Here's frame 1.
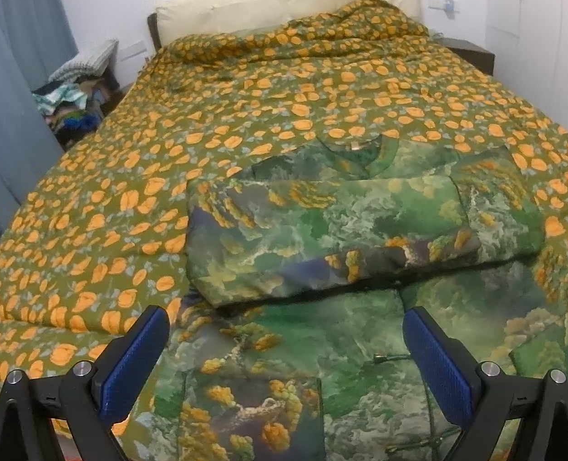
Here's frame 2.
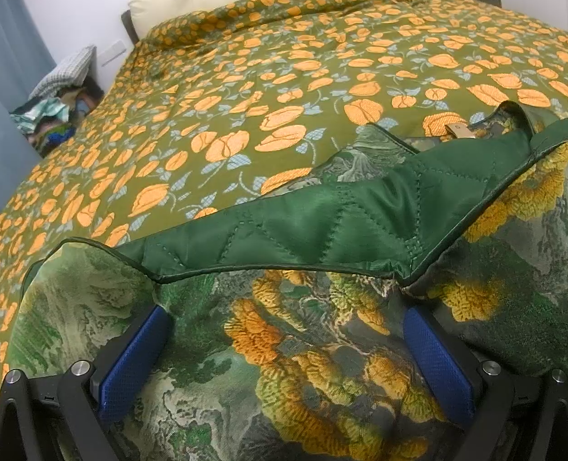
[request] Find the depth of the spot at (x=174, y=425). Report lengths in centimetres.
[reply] About 7.9 cm
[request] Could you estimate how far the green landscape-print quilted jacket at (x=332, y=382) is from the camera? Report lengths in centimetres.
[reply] About 9.1 cm
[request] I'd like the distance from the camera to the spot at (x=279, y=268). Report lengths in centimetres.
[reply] About 13.0 cm
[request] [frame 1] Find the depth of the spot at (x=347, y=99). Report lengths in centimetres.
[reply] About 71.8 cm
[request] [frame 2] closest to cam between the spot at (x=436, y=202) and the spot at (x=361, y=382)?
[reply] The spot at (x=361, y=382)
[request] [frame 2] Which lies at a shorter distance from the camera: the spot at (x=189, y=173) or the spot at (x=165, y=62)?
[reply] The spot at (x=189, y=173)
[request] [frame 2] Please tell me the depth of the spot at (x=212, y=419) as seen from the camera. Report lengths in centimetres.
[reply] About 8.2 cm
